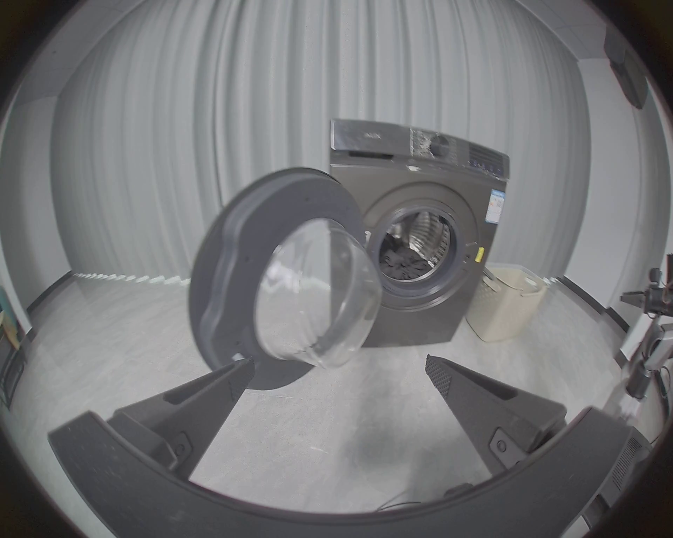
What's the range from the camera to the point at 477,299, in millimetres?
~812 millimetres

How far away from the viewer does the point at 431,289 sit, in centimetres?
~62.5 centimetres

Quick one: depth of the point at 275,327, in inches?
~10.0 inches

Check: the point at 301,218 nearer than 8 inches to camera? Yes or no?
No

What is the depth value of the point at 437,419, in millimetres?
~469 millimetres

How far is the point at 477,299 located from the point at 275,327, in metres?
~1.020 metres

